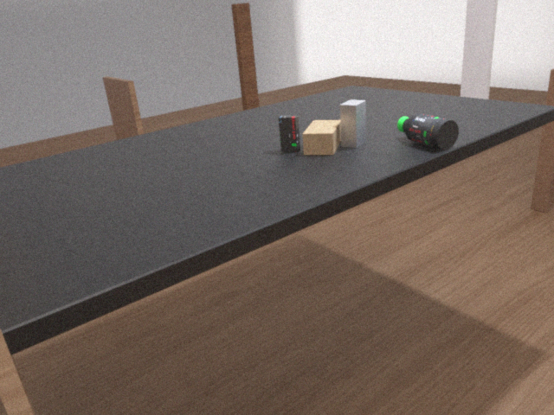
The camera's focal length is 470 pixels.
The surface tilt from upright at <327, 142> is 0 degrees.
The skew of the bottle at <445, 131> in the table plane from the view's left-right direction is 62 degrees.
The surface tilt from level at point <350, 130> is 90 degrees.
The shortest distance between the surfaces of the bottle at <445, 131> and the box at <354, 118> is 0.063 m.
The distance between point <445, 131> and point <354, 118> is 0.164 m.
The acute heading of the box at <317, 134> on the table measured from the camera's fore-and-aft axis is 18 degrees.
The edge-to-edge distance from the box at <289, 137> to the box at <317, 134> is 0.013 m.
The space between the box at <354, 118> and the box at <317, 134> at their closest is 0.007 m.
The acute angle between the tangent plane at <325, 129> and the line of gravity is 89 degrees.
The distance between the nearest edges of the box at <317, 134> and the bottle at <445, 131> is 0.110 m.
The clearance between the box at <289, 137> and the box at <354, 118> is 0.080 m.
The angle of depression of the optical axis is 23 degrees.
